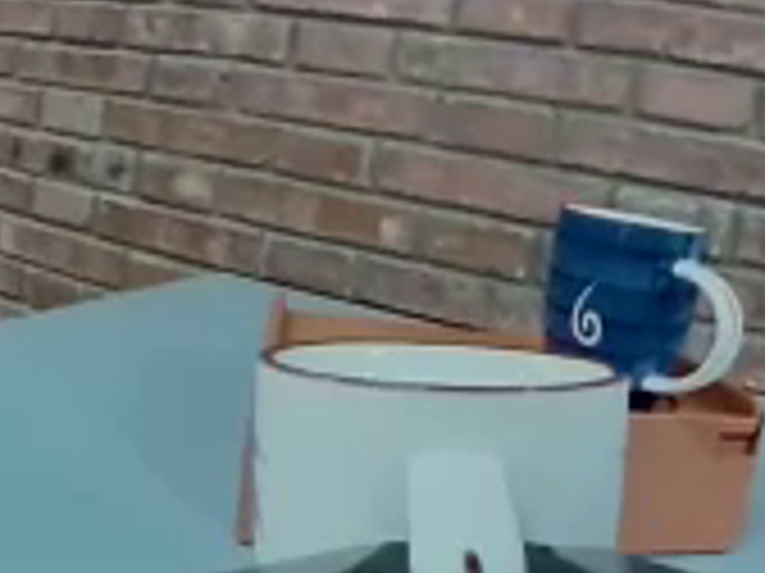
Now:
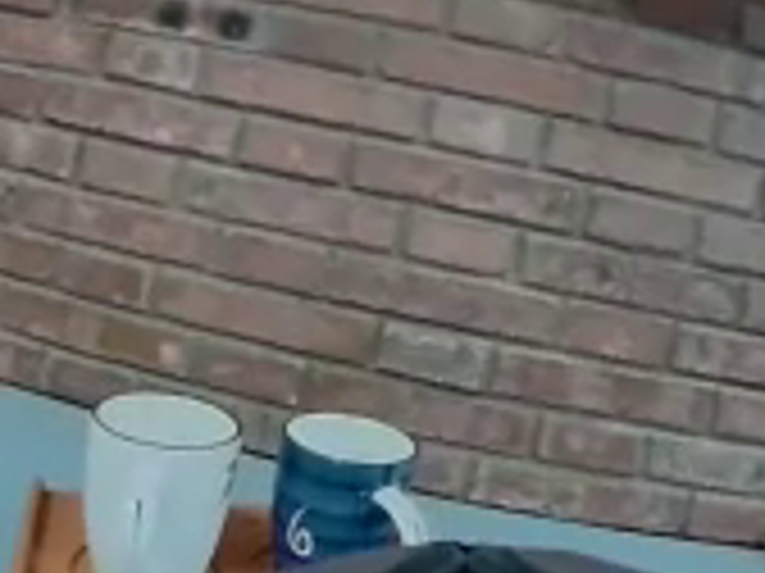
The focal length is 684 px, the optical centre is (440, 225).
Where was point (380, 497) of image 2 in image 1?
[682, 270]
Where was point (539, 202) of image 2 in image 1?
out of view
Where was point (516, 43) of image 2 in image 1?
out of view
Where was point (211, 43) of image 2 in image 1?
out of view
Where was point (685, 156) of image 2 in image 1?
out of view
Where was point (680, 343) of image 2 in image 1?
out of view
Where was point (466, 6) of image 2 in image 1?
out of view
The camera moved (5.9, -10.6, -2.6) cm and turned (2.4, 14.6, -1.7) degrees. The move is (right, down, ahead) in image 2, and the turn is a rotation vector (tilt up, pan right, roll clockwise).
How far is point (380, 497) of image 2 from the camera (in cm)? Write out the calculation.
Match in image 1: (682, 270)
Lens distortion: too large to triangulate
Estimated depth ≈ 33.6 cm
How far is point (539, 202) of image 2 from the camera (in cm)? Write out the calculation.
Match in image 1: out of view, so can't triangulate
Estimated depth ≈ 68.0 cm
